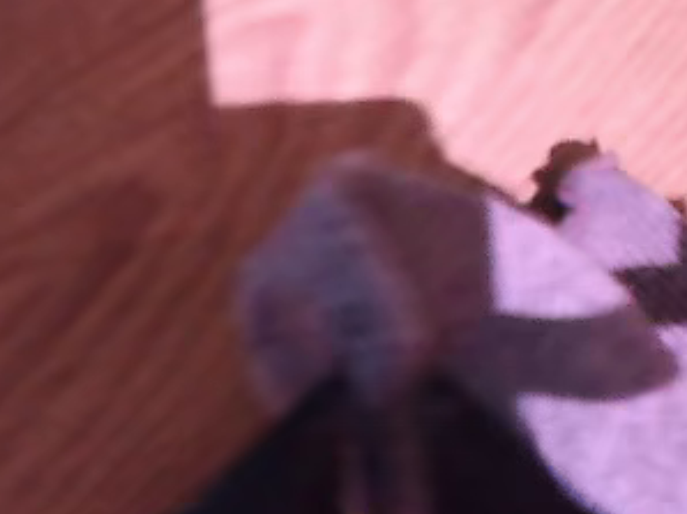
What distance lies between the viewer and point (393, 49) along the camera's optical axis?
17.9 cm

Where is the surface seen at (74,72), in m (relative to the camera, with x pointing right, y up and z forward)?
(-0.045, 0.031, 0.172)

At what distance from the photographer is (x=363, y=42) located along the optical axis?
178 millimetres

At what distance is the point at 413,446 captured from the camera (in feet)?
0.411

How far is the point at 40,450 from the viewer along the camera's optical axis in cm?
17.4

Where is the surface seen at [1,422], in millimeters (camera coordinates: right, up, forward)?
(-56, -27, 173)

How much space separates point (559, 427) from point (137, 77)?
0.088 metres

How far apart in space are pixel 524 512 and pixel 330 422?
0.094 feet

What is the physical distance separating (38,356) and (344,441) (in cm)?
6.9

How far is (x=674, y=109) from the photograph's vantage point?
186 millimetres

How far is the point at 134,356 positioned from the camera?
6.90 inches

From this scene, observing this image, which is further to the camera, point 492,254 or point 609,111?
point 609,111

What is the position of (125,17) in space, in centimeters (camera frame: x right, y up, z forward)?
(-3.7, 4.0, 17.3)

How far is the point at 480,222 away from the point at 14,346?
0.258ft

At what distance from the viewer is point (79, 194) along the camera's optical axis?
173 mm

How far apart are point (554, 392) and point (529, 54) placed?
0.061 metres

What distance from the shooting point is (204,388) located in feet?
0.580

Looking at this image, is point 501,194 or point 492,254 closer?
point 492,254

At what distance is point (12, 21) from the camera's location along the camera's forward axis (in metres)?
0.170

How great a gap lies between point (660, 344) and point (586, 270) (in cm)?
1.6

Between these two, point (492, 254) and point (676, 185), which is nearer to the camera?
point (492, 254)
